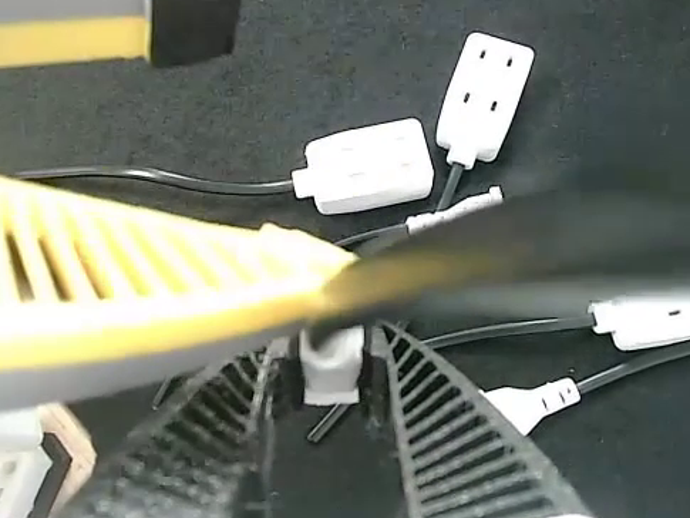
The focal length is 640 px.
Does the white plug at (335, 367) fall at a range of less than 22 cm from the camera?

yes

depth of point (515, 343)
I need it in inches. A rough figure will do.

approx. 10 in

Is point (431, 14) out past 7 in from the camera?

yes

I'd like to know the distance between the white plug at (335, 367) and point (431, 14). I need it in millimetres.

approx. 229 mm

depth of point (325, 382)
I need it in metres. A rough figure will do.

approx. 0.12 m

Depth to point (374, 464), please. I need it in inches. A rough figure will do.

approx. 9 in

